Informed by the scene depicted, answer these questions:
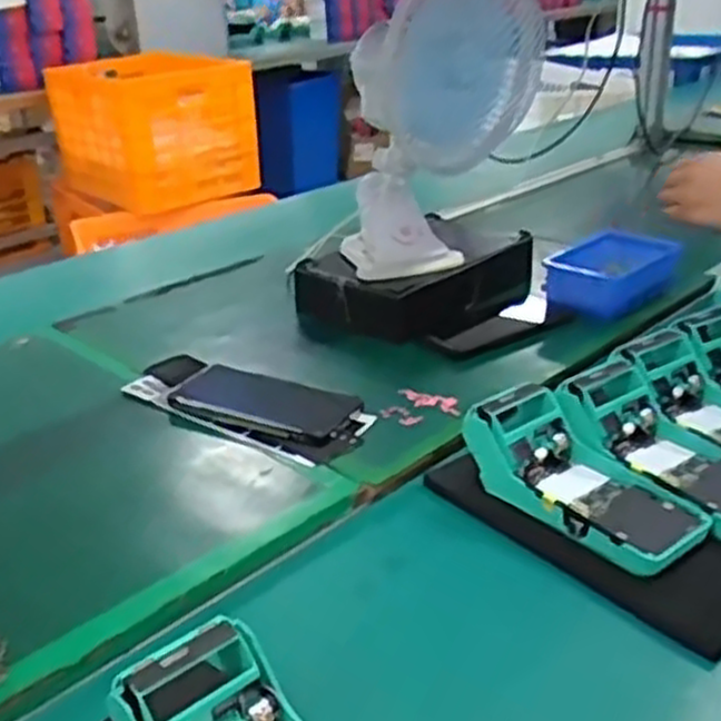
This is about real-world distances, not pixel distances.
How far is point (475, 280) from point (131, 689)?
2.137 feet

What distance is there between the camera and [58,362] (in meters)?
0.88

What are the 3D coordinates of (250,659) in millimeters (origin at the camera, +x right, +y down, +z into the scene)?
(-56, 153, 447)

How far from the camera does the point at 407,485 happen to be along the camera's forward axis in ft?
2.24

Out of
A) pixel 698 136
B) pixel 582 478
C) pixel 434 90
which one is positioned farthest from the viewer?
pixel 698 136

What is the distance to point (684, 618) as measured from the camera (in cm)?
55.0

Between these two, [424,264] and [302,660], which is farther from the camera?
[424,264]

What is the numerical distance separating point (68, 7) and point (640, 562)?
2499mm

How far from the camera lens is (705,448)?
2.221ft

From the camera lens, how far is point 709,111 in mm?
1632

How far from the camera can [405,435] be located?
73.4 centimetres

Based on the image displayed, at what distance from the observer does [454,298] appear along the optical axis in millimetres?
978

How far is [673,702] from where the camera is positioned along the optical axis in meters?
0.50

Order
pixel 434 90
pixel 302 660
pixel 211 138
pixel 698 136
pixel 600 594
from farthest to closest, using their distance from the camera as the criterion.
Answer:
pixel 211 138 → pixel 698 136 → pixel 434 90 → pixel 600 594 → pixel 302 660

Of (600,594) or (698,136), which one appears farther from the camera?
(698,136)

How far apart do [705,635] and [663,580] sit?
4.4cm

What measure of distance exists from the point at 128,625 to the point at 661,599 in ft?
1.10

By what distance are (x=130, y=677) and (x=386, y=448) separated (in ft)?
1.09

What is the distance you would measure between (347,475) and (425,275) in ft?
1.00

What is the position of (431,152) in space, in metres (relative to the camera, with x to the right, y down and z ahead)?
(0.069, -0.205, 0.873)

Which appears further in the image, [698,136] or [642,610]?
[698,136]

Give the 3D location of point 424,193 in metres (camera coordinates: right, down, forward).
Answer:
(0.110, -0.290, 1.531)

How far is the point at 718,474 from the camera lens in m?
0.65
